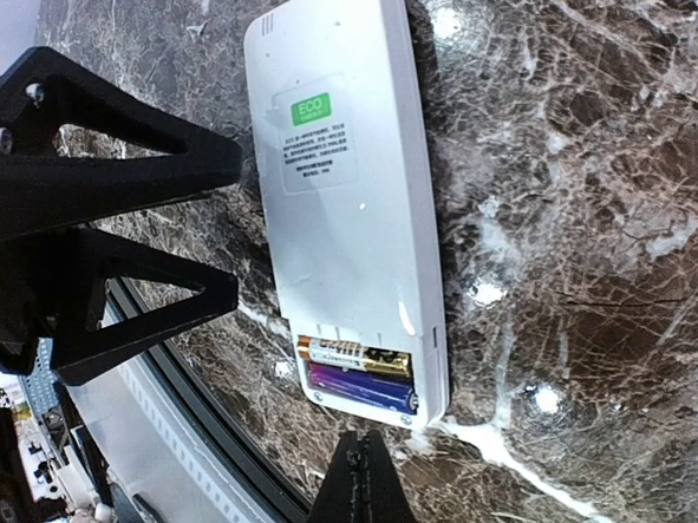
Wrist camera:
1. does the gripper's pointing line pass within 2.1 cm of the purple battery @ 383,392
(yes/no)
Yes.
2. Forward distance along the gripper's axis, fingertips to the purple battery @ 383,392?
2.5 cm.
